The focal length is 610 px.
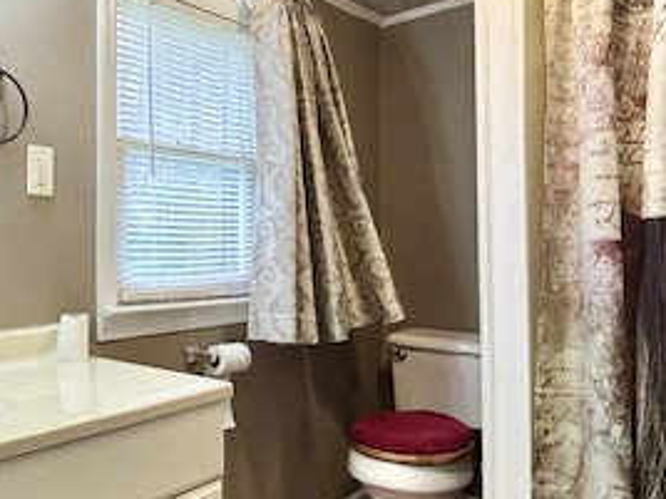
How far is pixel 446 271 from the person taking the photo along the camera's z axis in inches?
109

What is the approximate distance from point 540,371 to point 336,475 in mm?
1029

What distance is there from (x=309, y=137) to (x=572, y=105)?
0.71 m

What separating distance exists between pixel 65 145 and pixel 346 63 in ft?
4.82

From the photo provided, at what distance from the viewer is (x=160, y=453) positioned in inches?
41.3

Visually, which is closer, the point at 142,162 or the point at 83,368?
the point at 83,368

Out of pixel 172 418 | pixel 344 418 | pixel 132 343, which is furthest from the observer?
pixel 344 418

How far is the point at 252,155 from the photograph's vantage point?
2.08 m

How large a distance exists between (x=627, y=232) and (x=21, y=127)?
59.4 inches

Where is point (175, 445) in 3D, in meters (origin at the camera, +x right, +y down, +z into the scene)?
(-0.30, 0.36, 1.08)

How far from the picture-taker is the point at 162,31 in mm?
1730

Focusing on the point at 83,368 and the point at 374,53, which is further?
the point at 374,53

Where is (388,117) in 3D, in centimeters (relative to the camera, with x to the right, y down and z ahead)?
(19, -58, 285)

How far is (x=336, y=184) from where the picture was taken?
220cm

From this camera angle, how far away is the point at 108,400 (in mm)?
1006

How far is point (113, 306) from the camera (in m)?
1.53

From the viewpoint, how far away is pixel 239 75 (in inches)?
80.3

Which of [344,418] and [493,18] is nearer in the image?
[493,18]

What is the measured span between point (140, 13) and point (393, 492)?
165cm

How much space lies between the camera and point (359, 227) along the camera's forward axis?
7.20 feet

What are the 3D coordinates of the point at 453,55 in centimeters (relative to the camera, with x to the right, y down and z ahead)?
(43, -80, 275)

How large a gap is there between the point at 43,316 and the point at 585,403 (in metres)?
1.35

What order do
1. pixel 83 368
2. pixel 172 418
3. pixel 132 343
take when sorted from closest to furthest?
pixel 172 418 < pixel 83 368 < pixel 132 343
